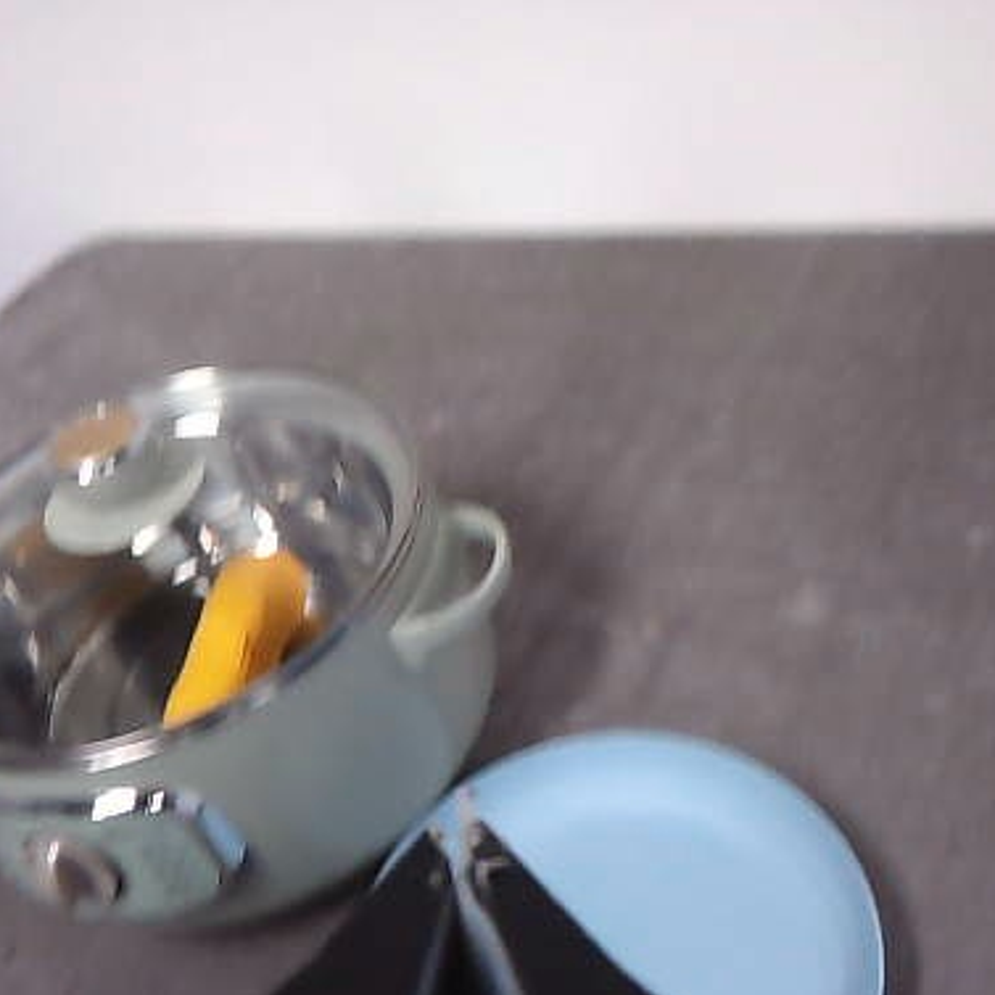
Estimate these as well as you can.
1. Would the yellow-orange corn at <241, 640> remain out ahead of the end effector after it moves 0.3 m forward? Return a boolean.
true
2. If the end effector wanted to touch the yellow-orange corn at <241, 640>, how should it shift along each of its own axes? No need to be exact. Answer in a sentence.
It's 0.10 m left, 0.12 m down and 0.38 m forward in the gripper's frame.
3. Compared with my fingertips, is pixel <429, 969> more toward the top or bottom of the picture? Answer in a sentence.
Pixel <429, 969> is closer to the bottom edge than the fingertips.
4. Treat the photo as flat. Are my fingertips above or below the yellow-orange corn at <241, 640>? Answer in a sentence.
In the photo, the fingertips are below the yellow-orange corn at <241, 640>.
